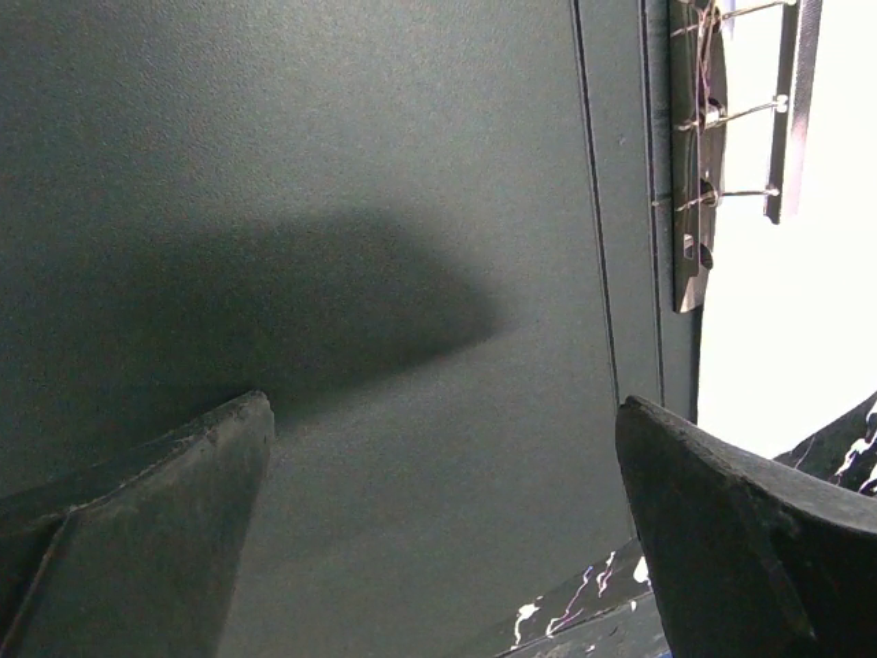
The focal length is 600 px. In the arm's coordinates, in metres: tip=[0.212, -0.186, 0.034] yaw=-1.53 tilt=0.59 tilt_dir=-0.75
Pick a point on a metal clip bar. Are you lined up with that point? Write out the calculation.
Metal clip bar: at (691, 165)
Going straight down, the gripper lands at: (411, 369)
Error right in the image ≈ 0.084 m
Error up in the image ≈ 0.051 m
Image right, in the arm's axes = (cos(yaw), sin(yaw)) = (cos(-1.53), sin(-1.53)) = (0.041, -0.999)
Image up, in the arm's axes = (-sin(yaw), cos(yaw)) = (0.999, 0.041)
Move = error right × image right + error up × image up = 0.084 × (0.041, -0.999) + 0.051 × (0.999, 0.041) = (0.054, -0.082) m
Goal = tip + move = (0.212, -0.186) + (0.054, -0.082) = (0.266, -0.268) m
Length of the move = √(0.054² + (-0.082)²) = 0.098 m
Lined up (within 0.02 m)? 0.098 ≥ 0.02, so no
